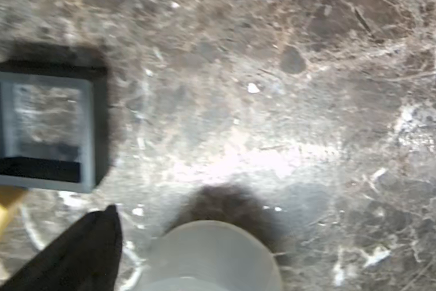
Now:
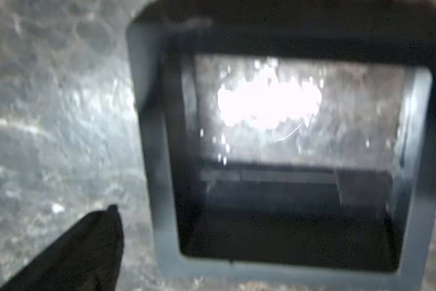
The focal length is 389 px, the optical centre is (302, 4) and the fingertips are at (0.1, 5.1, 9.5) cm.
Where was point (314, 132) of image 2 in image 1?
out of view
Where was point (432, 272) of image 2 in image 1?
[375, 14]
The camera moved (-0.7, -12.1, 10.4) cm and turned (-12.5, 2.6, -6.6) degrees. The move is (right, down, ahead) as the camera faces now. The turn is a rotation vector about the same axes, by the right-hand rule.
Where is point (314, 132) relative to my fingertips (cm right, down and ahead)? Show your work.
Match in image 1: out of view, so can't triangulate
Estimated depth ~ 10.9 cm
Right of the camera ~ 0.3 cm
Down from the camera ~ 3.3 cm
Offset = (right, down, depth) - fingertips = (0.3, 3.3, 10.9) - (0.1, 5.1, 9.5) = (0.2, -1.8, 1.4) cm
Between the fingers? no
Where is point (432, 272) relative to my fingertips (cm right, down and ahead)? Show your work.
Match in image 1: (375, 14)
Lens distortion: small
With the camera's turn undone = (375, 14) rotated by (12.5, -2.6, 6.6) degrees = (361, -64)
Parallax in y = -64 - 272 = -336 px
Pixels from centre = -64 - 4 = -68 px
Depth = (focal length * move down - pixels from centre * move ahead) / parallax = (389 * (-12.1) - (-68) * 10.4) / (-336) = (-4706.9 - (-707.2)) / (-336) = -3999.7 / (-336) = 11.9 cm
Right of the camera ~ 4.0 cm
Down from the camera ~ 7.6 cm
Offset = (right, down, depth) - fingertips = (4.0, 7.6, 11.9) - (0.1, 5.1, 9.5) = (3.9, 2.5, 2.4) cm
Between the fingers? no
